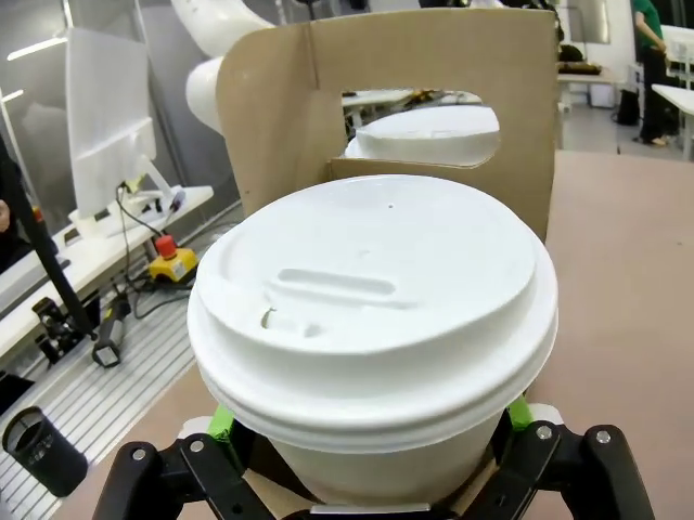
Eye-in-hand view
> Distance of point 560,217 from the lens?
16.7 inches
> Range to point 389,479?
3.4 inches
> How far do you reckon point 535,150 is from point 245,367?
6.0 inches
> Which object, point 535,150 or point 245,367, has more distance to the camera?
point 535,150
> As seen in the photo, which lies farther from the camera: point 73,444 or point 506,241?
point 73,444
